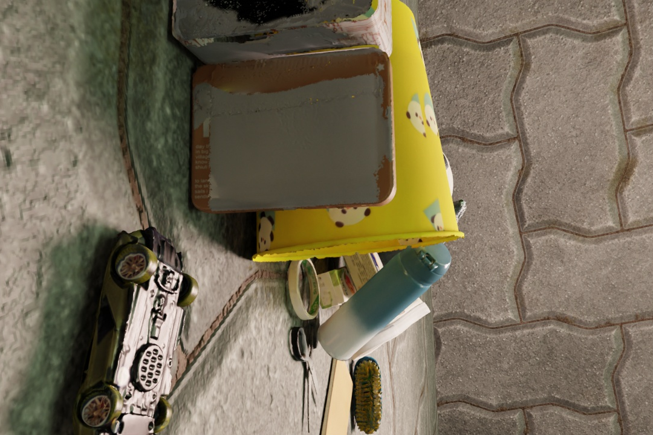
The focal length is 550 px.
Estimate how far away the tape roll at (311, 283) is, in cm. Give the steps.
Opposite edges: (300, 260), (308, 320)
Physical span parallel to the image plane: about 8.2 cm
Apparent span = sqrt((308 - 300)^2 + (320 - 260)^2) = 61 px
Depth = focal length * physical span / apparent span = 550 * 8.2 / 61 = 73.9 cm
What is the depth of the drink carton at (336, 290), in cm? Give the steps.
Opposite edges: (319, 299), (356, 289)
Physical span parallel to the image plane: about 5.9 cm
Apparent span = sqrt((356 - 319)^2 + (299 - 289)^2) = 38 px
Depth = focal length * physical span / apparent span = 550 * 5.9 / 38 = 85.4 cm
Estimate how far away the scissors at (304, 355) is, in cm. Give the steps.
Opposite edges: (309, 320), (308, 433)
Physical span parallel to the image plane: about 15.8 cm
Apparent span = sqrt((309 - 308)^2 + (433 - 320)^2) = 113 px
Depth = focal length * physical span / apparent span = 550 * 15.8 / 113 = 76.9 cm
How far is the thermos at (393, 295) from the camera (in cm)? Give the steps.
Opposite edges: (326, 351), (443, 243)
Physical span parallel to the image plane: about 21.7 cm
Apparent span = sqrt((443 - 326)^2 + (351 - 243)^2) = 159 px
Depth = focal length * physical span / apparent span = 550 * 21.7 / 159 = 75.1 cm
